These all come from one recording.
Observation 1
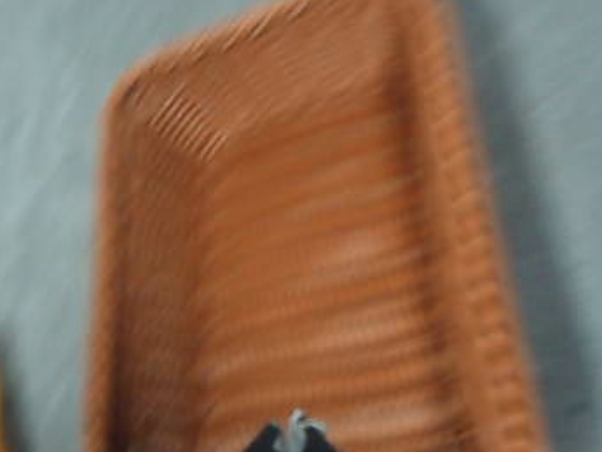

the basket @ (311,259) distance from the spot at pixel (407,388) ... 8.6 cm
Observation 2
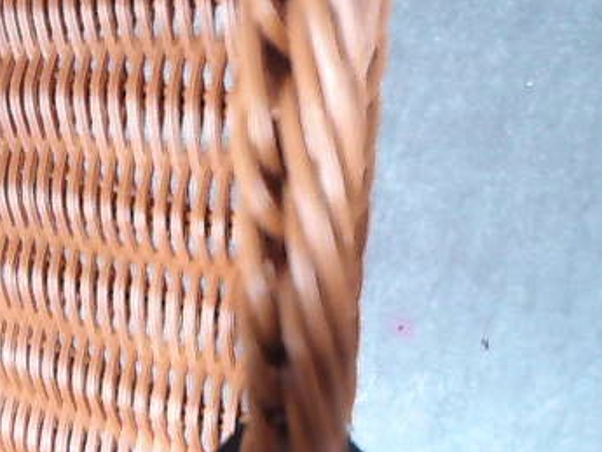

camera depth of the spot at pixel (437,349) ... 34.6 cm
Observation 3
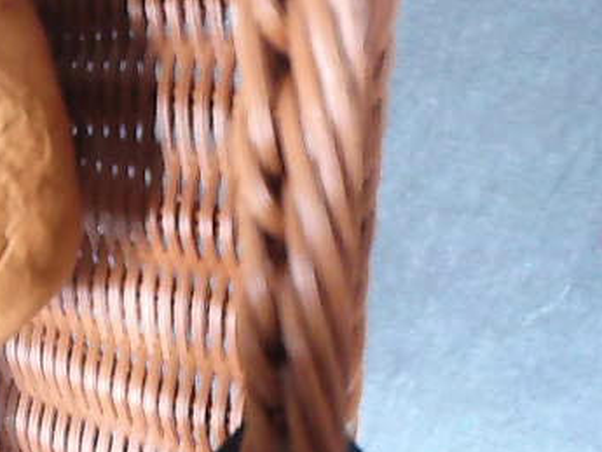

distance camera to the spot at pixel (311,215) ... 9.2 cm
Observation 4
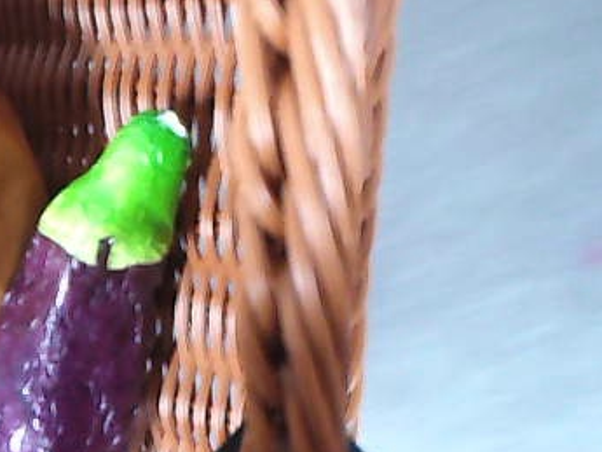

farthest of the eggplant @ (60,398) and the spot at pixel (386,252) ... the spot at pixel (386,252)
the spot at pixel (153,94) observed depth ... 19.4 cm
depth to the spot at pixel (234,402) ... 17.7 cm
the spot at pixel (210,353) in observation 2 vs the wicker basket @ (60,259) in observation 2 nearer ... the spot at pixel (210,353) in observation 2
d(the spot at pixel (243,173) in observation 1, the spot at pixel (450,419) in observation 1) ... 18.7 cm
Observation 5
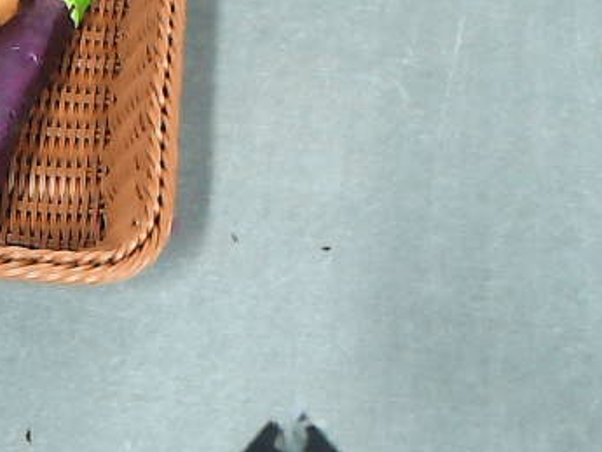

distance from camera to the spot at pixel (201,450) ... 38.8 cm
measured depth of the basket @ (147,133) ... 39.4 cm
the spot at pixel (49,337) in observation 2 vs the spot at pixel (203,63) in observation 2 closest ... the spot at pixel (203,63) in observation 2
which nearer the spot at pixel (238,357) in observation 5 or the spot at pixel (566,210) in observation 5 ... the spot at pixel (238,357) in observation 5
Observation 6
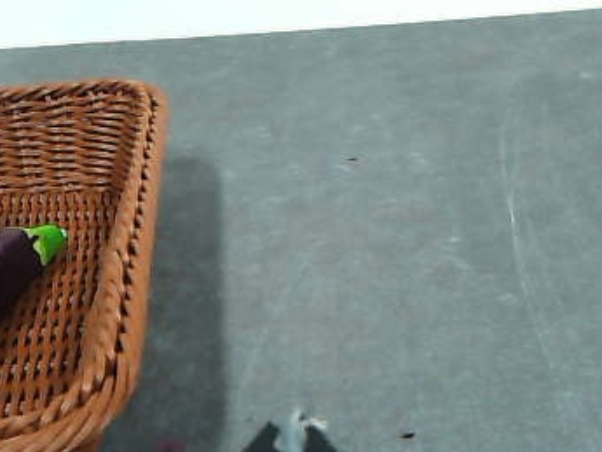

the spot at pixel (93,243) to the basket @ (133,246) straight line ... 11.5 cm
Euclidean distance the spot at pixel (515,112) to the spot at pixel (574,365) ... 27.2 cm
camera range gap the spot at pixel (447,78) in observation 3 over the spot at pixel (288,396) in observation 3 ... 22.5 cm
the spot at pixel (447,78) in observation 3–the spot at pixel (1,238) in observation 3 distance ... 21.4 cm
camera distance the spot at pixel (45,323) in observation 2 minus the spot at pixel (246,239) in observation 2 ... 11.2 cm
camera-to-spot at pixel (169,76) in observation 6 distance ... 65.3 cm
